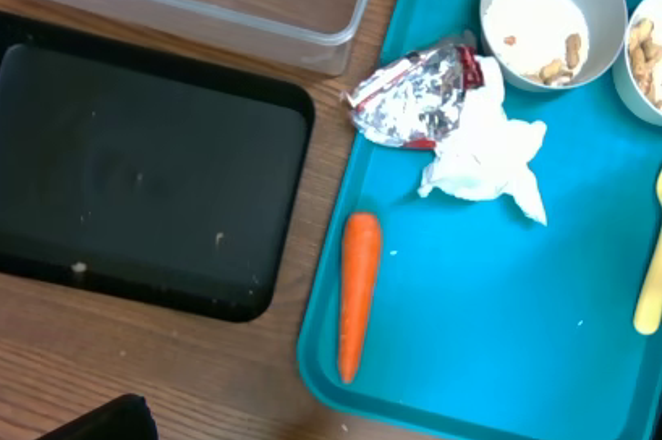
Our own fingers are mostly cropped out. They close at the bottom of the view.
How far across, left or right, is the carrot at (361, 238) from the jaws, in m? left 0.033
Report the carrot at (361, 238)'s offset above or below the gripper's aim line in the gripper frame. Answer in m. down 0.107
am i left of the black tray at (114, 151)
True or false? False
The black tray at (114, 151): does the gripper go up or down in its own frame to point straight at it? down
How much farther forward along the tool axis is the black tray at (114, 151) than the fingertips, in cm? 33.7
